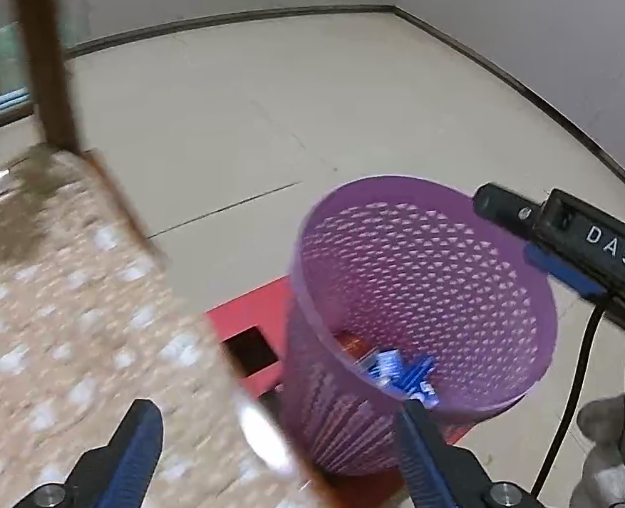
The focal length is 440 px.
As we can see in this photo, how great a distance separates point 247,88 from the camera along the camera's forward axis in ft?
4.020

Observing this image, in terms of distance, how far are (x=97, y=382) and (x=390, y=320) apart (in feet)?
1.173

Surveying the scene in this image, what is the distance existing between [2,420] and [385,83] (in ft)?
4.835

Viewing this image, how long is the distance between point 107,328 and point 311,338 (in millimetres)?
119

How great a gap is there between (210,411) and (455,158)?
1.150 metres

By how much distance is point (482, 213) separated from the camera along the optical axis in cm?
20.9

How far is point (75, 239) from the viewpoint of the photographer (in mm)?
249

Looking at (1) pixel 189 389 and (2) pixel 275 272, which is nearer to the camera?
(1) pixel 189 389

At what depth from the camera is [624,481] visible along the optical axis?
120 millimetres

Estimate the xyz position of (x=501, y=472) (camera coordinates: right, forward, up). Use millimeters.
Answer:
(330, 630, -360)

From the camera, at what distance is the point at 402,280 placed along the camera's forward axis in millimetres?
453

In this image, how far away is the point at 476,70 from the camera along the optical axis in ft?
5.636

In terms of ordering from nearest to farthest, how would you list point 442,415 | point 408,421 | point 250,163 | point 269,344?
point 408,421 → point 442,415 → point 269,344 → point 250,163

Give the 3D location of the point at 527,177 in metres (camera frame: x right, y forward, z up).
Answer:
(0.664, 1.226, 0.247)

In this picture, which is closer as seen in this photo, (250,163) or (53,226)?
(53,226)

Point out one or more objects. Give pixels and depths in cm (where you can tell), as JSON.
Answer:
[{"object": "purple mesh waste basket", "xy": [416, 311]}, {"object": "table", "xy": [9, 362], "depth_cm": 18.9}]

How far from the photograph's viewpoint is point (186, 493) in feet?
0.550

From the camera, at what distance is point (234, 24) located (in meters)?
1.554
